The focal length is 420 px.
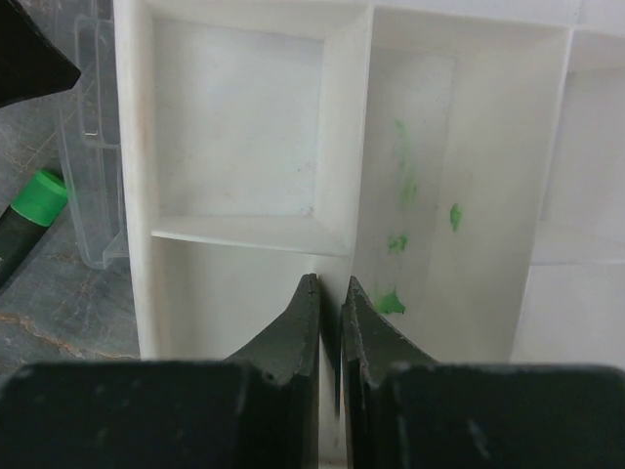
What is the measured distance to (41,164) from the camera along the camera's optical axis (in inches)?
12.38

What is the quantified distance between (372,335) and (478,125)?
98 mm

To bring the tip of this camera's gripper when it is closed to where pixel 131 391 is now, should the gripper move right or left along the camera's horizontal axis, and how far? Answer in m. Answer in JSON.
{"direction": "left", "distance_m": 0.022}

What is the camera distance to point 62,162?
31.7 cm

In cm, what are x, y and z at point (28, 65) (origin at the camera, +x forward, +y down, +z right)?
(22.0, -8.5, -14.2)

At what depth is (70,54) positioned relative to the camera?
11.88 inches

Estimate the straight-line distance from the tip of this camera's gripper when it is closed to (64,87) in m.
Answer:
0.205

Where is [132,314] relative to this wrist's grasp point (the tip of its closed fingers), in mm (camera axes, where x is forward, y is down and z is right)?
(207, 48, -156)

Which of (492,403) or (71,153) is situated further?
(71,153)

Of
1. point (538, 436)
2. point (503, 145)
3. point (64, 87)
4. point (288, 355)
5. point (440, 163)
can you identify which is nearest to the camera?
point (538, 436)

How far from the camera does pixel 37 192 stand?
0.305m

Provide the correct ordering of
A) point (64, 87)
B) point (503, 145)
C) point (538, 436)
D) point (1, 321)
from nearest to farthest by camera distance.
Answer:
point (538, 436)
point (503, 145)
point (64, 87)
point (1, 321)

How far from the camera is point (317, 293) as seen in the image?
0.124m

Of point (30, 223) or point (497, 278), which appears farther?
point (30, 223)

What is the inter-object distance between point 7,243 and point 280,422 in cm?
33.7

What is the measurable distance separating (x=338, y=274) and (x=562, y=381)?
9.7 centimetres

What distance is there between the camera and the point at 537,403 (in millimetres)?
31

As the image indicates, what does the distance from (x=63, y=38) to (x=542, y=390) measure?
0.357 m

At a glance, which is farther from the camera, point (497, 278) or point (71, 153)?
point (71, 153)

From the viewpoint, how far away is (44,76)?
0.759 feet

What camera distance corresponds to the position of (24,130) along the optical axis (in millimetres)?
307

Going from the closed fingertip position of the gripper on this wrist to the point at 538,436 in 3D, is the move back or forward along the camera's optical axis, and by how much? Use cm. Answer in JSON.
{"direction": "back", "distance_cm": 11.9}

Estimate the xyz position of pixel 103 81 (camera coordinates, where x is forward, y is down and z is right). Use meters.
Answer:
(0.309, -0.109, -0.149)

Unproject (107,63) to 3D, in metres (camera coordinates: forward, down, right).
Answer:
(0.307, -0.121, -0.144)

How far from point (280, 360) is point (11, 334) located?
13.80 inches

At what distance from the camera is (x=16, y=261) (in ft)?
1.038

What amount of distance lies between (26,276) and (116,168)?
0.107 meters
